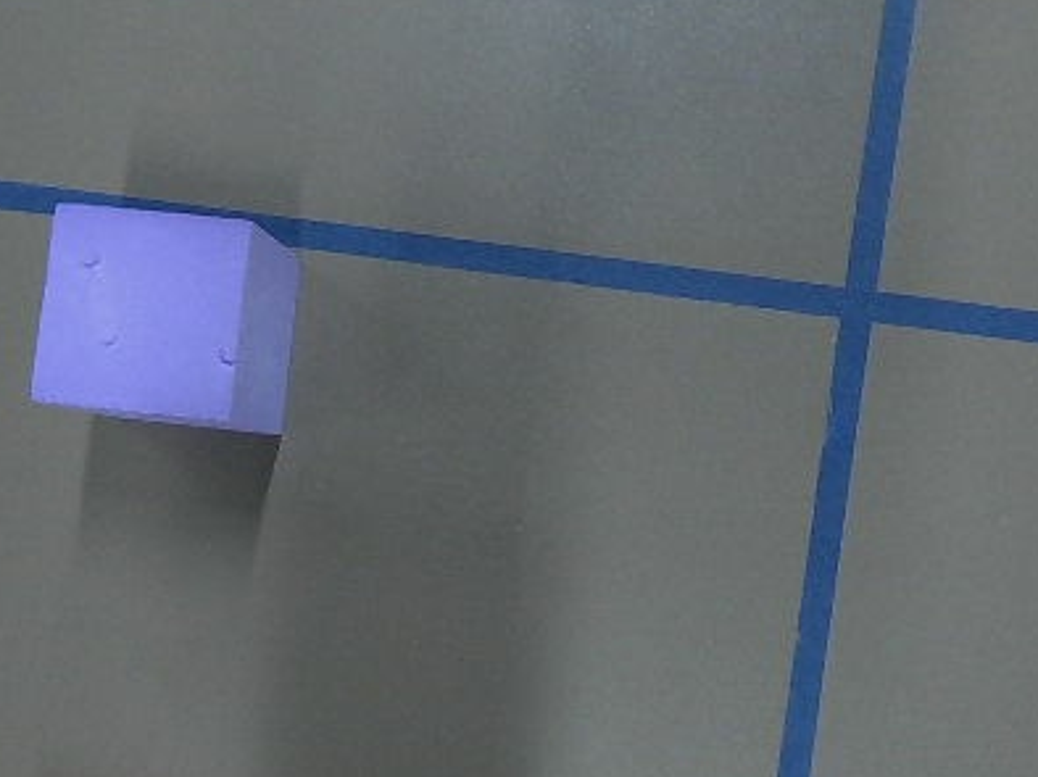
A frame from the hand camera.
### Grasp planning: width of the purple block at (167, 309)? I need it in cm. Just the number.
7.8

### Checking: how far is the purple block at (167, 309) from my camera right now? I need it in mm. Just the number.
356

